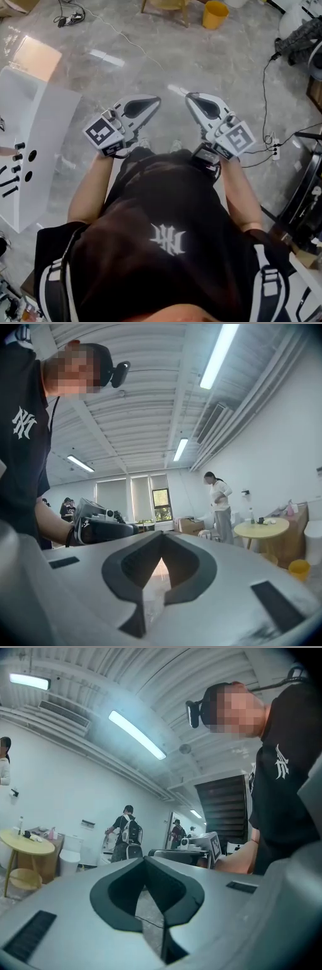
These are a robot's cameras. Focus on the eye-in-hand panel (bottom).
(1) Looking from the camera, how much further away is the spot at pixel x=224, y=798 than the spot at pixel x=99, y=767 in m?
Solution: 0.54
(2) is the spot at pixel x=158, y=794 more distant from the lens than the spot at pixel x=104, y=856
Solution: Yes.
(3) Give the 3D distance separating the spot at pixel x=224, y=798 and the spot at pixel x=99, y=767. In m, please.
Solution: 3.40
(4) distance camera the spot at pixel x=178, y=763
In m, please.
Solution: 2.20
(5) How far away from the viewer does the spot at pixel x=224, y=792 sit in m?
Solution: 2.36
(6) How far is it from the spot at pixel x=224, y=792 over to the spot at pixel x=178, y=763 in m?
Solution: 1.44
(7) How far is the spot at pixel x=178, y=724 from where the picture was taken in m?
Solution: 1.28
